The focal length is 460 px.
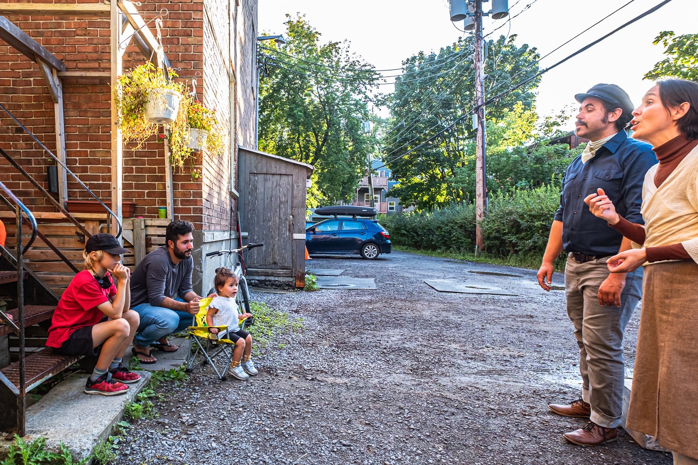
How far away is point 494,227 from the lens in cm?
1657

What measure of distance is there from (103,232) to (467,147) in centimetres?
2526

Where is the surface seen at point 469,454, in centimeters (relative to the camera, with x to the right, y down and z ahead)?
(68, 127, 268)

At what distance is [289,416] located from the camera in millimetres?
3078

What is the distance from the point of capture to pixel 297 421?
9.84ft

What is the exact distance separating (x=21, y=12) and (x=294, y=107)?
22.0 metres

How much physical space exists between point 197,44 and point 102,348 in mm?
3478

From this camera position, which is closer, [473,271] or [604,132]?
[604,132]

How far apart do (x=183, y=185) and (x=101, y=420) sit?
9.44 feet

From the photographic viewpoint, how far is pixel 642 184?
8.92 feet

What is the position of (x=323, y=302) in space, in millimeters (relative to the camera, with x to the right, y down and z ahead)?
(-448, 1166, 7541)

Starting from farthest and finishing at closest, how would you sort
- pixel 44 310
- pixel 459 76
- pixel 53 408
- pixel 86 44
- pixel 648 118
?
pixel 459 76
pixel 86 44
pixel 44 310
pixel 53 408
pixel 648 118

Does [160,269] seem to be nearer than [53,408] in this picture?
No

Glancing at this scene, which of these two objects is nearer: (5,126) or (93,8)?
(93,8)

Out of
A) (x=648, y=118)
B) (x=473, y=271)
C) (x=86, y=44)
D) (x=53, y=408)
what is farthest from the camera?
(x=473, y=271)

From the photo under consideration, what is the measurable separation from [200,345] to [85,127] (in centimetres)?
286

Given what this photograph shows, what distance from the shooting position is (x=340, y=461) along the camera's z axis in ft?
8.26

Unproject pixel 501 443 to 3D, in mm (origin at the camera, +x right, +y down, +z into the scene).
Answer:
(907, 1275, 2825)

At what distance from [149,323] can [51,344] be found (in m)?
0.84

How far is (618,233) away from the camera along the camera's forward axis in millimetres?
2751

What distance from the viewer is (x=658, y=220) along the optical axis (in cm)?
212

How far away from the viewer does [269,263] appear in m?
8.94

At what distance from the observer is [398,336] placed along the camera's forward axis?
18.1 ft
